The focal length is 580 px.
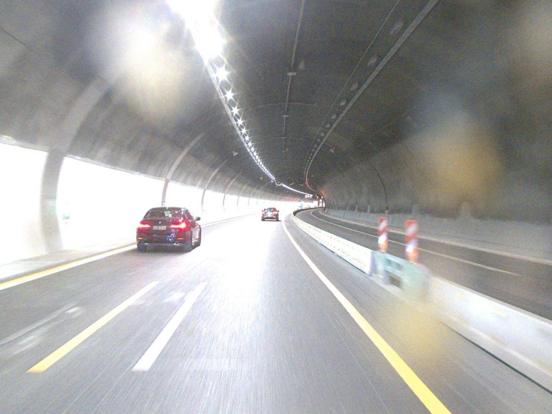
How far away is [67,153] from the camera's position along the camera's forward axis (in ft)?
63.3

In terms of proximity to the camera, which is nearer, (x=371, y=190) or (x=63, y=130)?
(x=63, y=130)

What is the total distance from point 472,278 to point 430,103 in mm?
14923

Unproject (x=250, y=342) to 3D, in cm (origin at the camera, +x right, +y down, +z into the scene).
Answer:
(-30, 149, 674)

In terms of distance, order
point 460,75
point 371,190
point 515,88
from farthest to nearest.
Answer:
1. point 371,190
2. point 460,75
3. point 515,88

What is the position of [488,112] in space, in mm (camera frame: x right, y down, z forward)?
(8168, -3471, 22367)

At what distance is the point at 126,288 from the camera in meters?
10.9

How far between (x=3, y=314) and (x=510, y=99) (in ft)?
57.9

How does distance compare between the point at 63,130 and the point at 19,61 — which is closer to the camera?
the point at 19,61

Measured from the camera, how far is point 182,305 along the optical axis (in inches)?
358

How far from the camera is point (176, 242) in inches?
705

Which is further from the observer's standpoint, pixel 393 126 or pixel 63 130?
pixel 393 126

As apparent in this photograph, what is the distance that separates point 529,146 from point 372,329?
16.1 m

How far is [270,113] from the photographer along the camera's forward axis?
4282cm

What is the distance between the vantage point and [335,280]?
12.2 meters

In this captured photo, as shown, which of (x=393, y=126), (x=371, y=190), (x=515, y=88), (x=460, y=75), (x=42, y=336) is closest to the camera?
(x=42, y=336)

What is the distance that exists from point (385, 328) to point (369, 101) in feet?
85.3

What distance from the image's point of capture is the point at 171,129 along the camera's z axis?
30717mm

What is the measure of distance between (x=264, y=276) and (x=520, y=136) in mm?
13100

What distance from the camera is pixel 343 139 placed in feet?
160

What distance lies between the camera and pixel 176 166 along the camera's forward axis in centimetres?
3899

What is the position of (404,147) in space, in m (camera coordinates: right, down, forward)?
(7.95, -3.53, 35.91)

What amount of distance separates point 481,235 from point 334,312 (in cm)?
1943
